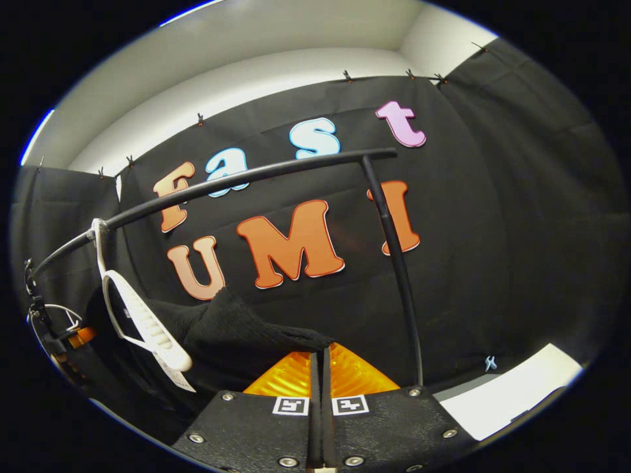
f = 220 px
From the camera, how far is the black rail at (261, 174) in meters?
0.262

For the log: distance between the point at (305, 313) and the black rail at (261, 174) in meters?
0.731

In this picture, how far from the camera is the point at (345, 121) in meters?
0.869

